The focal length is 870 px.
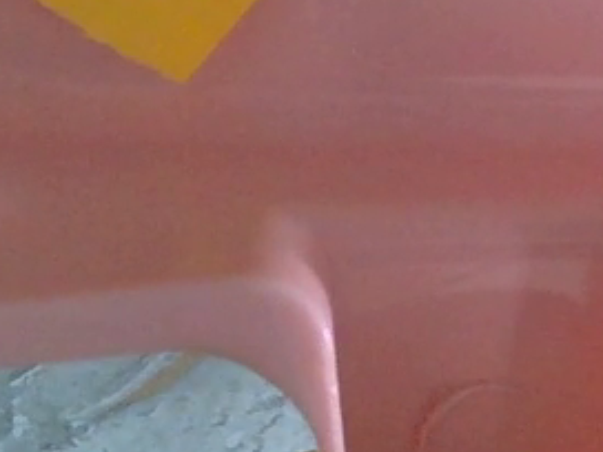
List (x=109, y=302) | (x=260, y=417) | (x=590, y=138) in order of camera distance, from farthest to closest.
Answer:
(x=260, y=417), (x=590, y=138), (x=109, y=302)

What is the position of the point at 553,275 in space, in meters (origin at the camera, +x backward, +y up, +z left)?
(-0.060, -0.004, -0.018)

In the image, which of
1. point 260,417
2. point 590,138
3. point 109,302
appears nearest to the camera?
point 109,302

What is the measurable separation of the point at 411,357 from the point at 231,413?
6.1 cm

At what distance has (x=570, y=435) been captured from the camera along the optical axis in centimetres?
6.2

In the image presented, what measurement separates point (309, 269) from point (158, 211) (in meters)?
0.02

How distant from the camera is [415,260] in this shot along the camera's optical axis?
6.1 cm

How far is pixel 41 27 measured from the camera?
0.277 feet

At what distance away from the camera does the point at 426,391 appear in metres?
0.06

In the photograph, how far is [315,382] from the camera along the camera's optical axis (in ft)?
0.19

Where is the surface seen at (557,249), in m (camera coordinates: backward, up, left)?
(-0.060, -0.002, -0.018)

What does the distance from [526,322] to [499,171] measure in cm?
1.6

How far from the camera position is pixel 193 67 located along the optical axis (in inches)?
3.34

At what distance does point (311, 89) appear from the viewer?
3.33 inches

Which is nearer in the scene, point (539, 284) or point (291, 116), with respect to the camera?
point (539, 284)

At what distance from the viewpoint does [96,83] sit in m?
0.09

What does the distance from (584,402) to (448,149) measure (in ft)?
0.09

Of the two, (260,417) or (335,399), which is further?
(260,417)

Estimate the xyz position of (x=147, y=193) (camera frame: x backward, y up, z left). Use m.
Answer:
(-0.073, 0.003, 0.012)

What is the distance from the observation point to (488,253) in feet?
0.20

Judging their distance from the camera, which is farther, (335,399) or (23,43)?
(23,43)

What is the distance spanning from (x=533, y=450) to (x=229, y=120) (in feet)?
0.14
